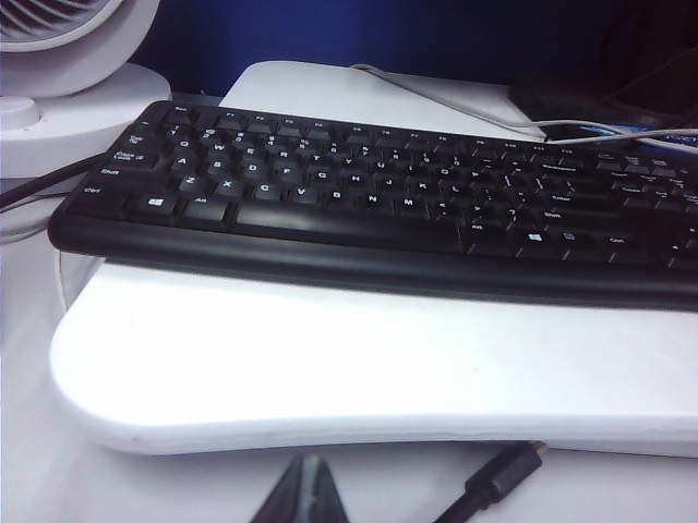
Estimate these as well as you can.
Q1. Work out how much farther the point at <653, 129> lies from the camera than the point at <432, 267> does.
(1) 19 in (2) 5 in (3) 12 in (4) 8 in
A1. 4

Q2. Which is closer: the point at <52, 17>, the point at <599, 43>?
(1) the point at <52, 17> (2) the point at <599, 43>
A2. 1

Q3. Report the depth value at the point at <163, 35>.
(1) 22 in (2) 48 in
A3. 1

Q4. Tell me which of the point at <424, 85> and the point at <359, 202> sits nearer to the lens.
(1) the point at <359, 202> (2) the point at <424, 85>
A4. 1

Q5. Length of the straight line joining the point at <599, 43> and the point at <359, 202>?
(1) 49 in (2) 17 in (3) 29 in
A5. 2

